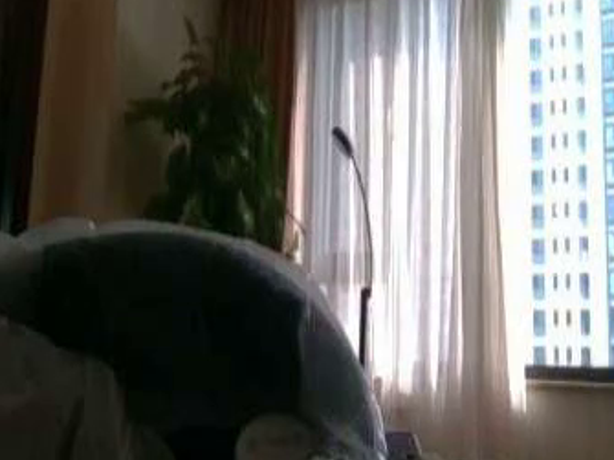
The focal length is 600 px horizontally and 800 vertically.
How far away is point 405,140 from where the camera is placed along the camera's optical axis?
319.5 cm

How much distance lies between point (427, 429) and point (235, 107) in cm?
145.0

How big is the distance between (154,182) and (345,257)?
1038 mm

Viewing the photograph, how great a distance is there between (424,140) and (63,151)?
1792 mm

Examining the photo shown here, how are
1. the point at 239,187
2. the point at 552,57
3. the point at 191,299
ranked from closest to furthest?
1. the point at 191,299
2. the point at 239,187
3. the point at 552,57

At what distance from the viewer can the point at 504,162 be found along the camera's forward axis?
2927 millimetres

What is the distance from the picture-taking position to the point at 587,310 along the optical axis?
2867mm

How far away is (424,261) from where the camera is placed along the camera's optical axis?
3028mm

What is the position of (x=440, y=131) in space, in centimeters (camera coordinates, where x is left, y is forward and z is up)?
(-70.1, 310.9, 38.7)

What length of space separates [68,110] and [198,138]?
0.641 meters

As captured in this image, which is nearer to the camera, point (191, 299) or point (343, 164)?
point (191, 299)

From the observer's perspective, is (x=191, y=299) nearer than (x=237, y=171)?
Yes

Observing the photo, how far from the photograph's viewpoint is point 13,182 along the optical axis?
2.796 meters

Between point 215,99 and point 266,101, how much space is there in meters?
0.233

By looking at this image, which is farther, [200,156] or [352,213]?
[352,213]

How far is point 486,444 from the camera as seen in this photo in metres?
2.678

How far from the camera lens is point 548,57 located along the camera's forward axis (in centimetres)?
315.9

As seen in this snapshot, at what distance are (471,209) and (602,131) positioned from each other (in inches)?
28.98

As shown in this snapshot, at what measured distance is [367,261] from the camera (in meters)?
3.116

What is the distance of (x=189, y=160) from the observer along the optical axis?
9.157ft

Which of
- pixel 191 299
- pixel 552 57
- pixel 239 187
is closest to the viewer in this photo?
pixel 191 299

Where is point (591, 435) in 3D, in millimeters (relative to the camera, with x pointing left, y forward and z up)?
(-1292, 2640, -700)

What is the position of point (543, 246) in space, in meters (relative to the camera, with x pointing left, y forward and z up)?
(-1.207, 2.998, -0.063)
